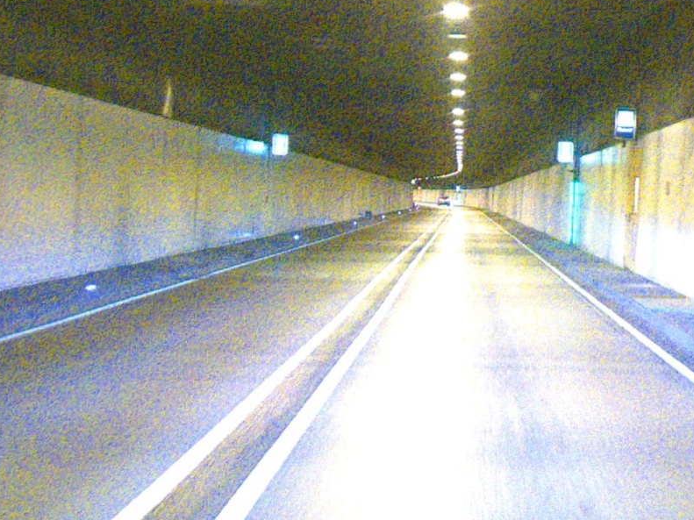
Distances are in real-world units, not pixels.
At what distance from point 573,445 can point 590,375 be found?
3607 millimetres

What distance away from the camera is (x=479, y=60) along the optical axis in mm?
34489

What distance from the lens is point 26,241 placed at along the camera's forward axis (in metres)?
20.2

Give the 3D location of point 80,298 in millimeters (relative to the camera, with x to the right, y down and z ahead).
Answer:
(-3510, 477, 19357)

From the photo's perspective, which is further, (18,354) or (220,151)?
(220,151)

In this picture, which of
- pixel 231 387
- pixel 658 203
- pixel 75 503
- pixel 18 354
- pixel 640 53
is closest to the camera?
pixel 75 503

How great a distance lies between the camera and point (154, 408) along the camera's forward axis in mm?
10477

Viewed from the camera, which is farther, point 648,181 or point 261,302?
point 648,181

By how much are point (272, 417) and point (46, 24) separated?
12.0 m

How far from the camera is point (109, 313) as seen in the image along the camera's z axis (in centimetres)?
1900

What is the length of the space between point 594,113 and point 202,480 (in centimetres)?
3167

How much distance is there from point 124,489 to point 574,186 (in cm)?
3758

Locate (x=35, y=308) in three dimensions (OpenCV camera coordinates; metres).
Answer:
(-3.73, 0.55, 17.67)

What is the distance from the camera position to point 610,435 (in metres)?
9.18

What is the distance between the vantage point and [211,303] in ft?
66.3

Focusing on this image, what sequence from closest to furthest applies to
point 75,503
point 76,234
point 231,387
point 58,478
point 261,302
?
point 75,503
point 58,478
point 231,387
point 261,302
point 76,234

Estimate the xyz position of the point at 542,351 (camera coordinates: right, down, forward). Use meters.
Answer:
(2.01, 0.90, 14.51)

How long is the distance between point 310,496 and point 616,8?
20.0 metres

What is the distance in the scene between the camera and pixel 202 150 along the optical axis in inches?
1292

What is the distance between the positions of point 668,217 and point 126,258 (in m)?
9.66

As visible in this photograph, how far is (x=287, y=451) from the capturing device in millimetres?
8709

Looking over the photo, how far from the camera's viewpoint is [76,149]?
22.5m
